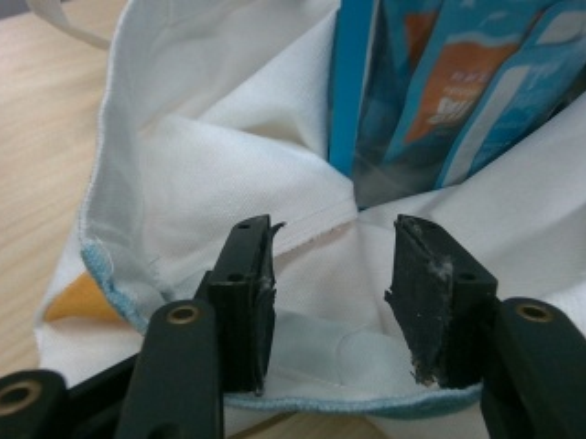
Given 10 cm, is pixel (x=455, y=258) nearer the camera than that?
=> Yes
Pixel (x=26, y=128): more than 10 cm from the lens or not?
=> Yes
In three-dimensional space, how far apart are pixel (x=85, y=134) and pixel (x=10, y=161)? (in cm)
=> 4.0 cm
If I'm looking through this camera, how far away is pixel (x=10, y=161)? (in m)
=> It's about 0.217 m away.
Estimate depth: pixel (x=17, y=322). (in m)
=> Around 0.158 m.
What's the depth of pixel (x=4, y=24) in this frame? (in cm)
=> Its depth is about 31.2 cm.
